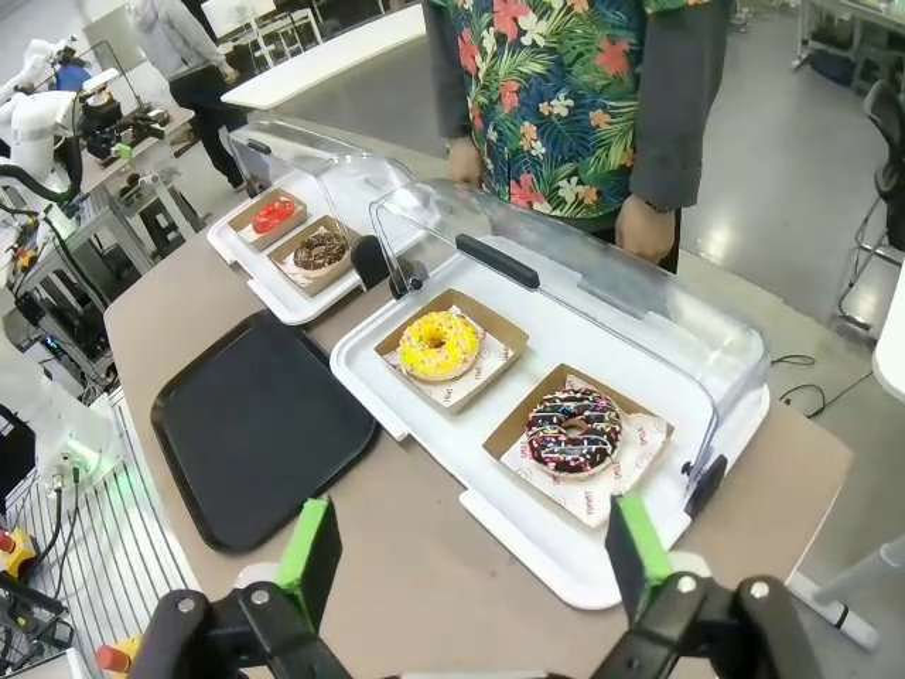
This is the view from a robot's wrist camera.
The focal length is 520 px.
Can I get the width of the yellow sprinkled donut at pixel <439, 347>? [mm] Just about 87 mm.
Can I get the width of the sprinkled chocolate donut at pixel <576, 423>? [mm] Just about 86 mm.
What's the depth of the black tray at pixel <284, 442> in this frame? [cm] I'd say 59.9 cm.
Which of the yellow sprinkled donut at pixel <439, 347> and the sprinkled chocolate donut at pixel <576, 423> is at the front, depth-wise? Looks like the sprinkled chocolate donut.
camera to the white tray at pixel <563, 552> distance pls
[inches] Its depth is about 16.3 in.
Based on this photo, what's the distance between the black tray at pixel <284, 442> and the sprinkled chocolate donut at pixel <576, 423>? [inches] My estimate is 13.6 in.
